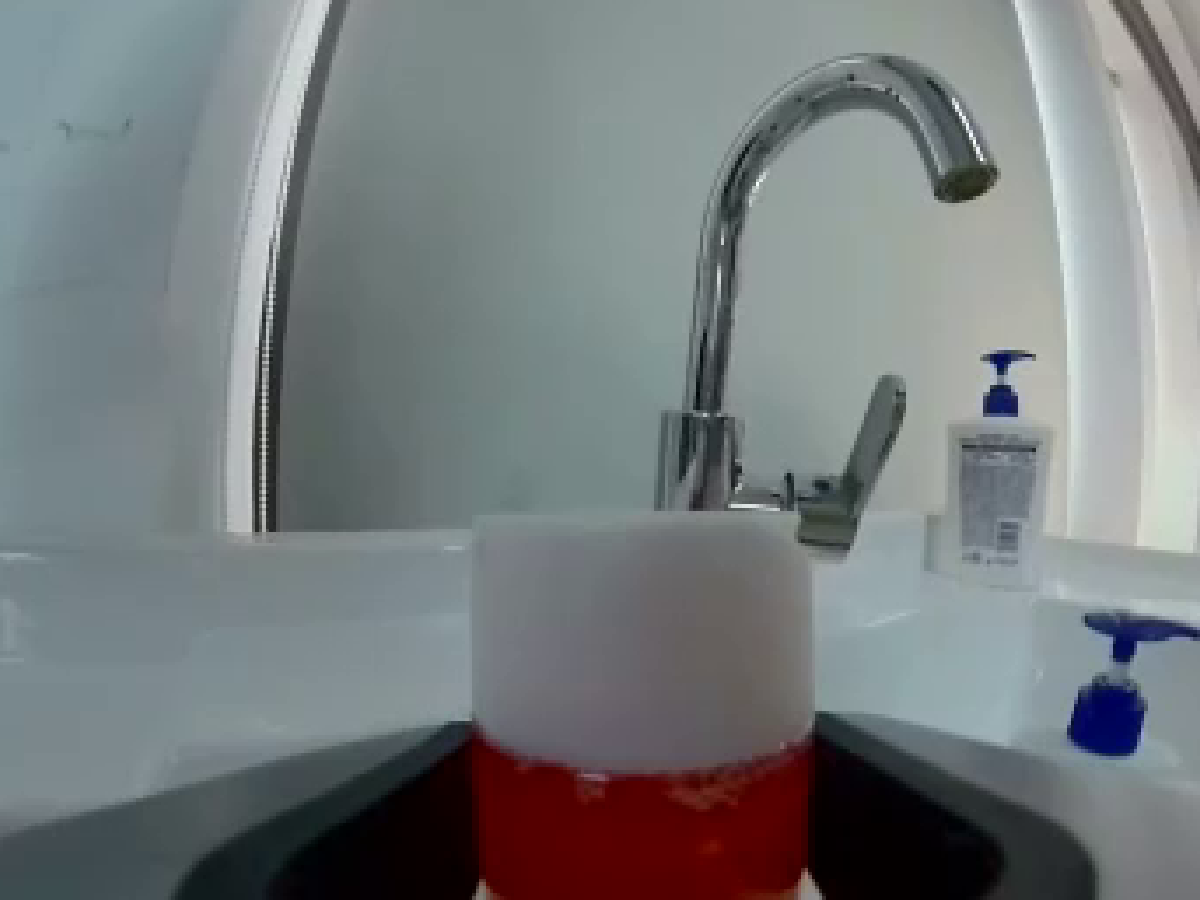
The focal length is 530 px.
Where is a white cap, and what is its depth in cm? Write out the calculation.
Pixel: (645, 635)
Edges: (641, 513), (641, 772)
Size in the image = 772 - 513 = 259 px
Physical size ≈ 3.4 cm
Distance from the camera = focal length · physical size / size in the image = 530 · 3.4 / 259 = 7.0 cm
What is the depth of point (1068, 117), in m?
1.030
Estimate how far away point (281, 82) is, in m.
0.294
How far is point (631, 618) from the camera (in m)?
0.064
